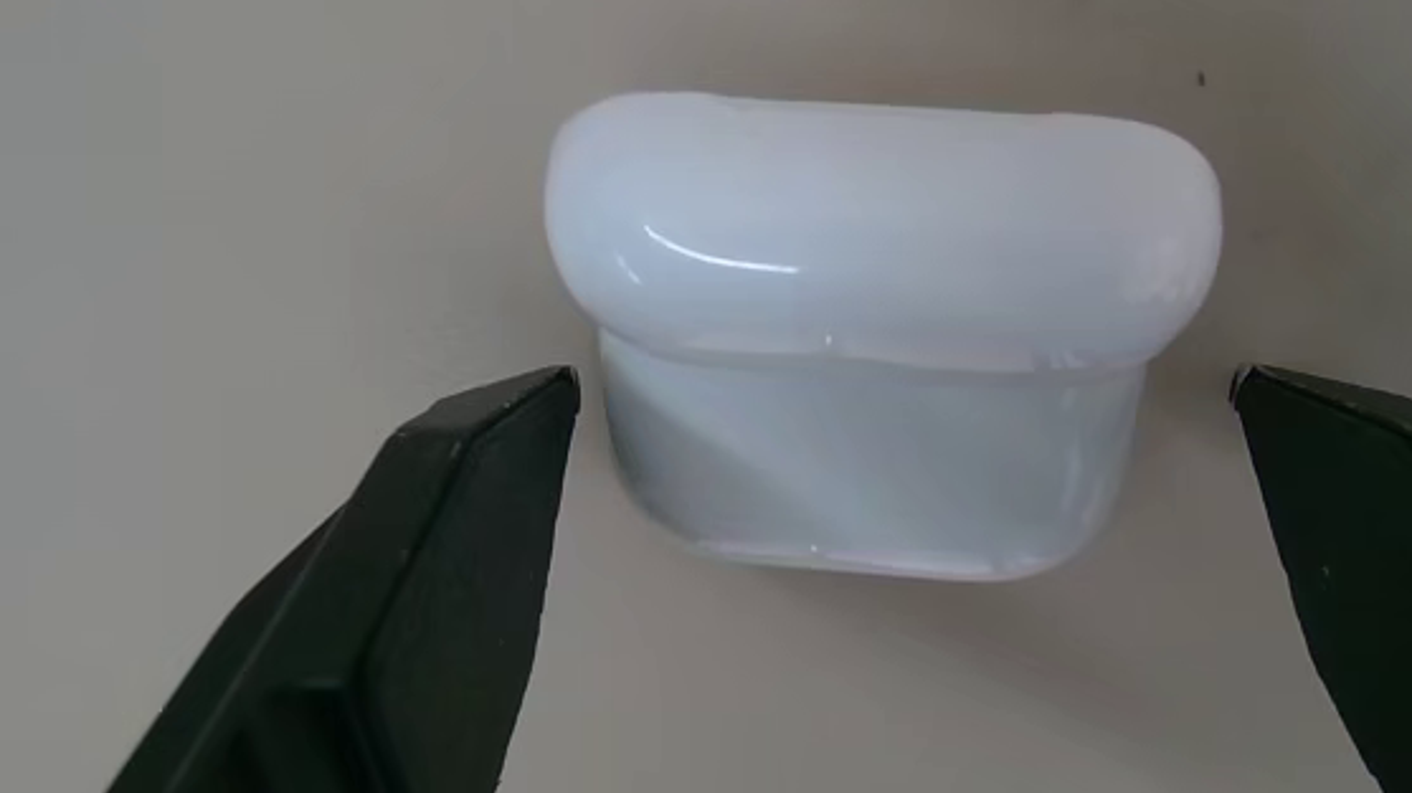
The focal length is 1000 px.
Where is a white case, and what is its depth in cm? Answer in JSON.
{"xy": [878, 363], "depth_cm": 7.8}
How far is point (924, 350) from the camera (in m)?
0.076
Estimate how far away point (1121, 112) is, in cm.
9.2
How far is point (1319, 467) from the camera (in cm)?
8.3
